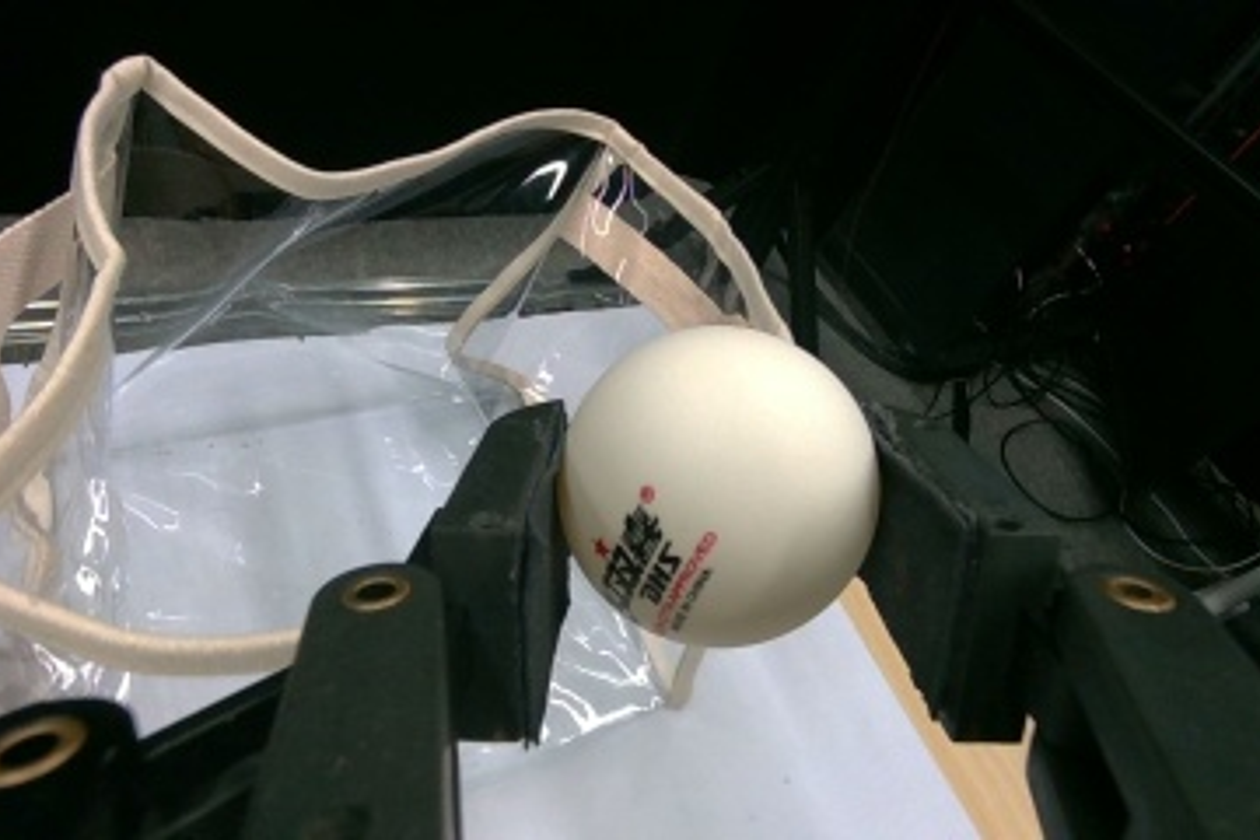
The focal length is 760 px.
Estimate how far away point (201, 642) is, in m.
0.123
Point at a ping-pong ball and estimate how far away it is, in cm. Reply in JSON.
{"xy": [719, 456], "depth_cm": 8.2}
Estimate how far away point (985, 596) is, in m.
0.072
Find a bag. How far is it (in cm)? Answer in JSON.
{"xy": [313, 316], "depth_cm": 39.2}
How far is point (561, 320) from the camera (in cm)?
50.6
